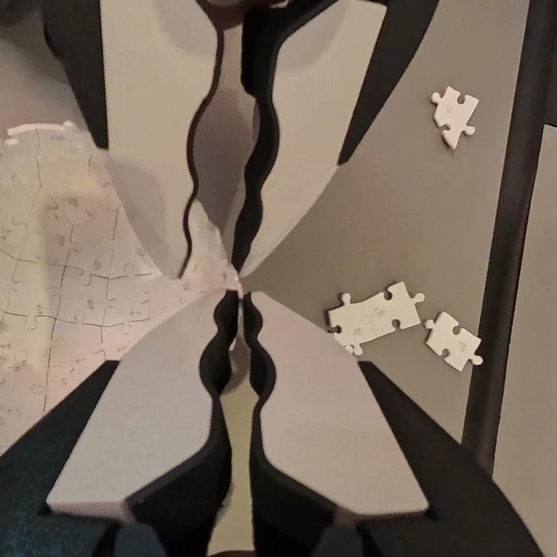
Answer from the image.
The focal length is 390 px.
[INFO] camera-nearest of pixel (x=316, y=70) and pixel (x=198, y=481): pixel (x=198, y=481)
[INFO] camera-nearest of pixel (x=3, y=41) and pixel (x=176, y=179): pixel (x=176, y=179)
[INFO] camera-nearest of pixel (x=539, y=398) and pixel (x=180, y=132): pixel (x=180, y=132)
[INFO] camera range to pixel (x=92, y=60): 0.093 m
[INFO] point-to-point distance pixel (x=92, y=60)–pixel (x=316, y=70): 0.056 m
